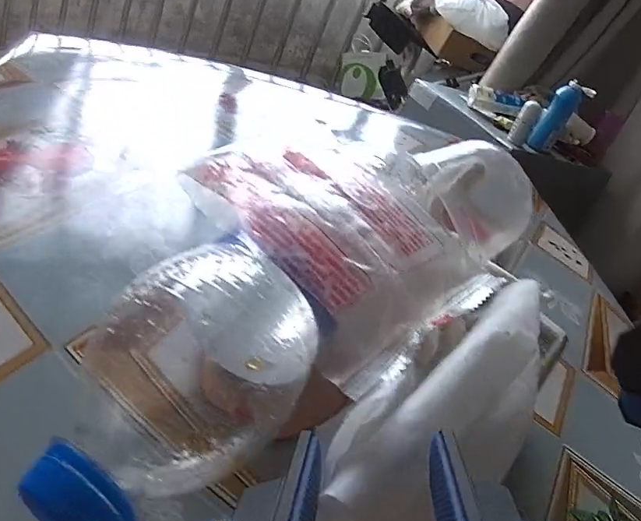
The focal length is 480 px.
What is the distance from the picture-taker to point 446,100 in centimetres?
108.1

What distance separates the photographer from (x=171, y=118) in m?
0.368

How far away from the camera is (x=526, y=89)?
129.7 centimetres

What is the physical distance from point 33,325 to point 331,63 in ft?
7.453

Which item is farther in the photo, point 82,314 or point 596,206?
point 596,206

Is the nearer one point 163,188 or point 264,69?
point 163,188

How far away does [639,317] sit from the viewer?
1.198m

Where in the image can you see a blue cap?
(77,498)

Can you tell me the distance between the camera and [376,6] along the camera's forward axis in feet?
5.400

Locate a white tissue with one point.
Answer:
[426, 427]

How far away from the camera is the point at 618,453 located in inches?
8.85

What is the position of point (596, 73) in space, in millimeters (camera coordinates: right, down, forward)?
(857, -641, 1286)

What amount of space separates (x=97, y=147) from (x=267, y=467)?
24.8 centimetres

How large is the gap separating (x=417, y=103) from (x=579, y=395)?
3.362 ft

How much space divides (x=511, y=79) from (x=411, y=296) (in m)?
1.369

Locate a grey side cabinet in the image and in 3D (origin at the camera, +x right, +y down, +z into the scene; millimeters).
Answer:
(566, 181), at (632, -225, 1134)

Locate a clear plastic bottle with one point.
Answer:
[244,323]

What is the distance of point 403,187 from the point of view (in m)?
0.224

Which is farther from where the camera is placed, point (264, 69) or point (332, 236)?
point (264, 69)

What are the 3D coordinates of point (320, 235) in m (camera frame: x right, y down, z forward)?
(0.000, -0.009, 0.168)

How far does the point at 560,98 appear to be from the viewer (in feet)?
3.119
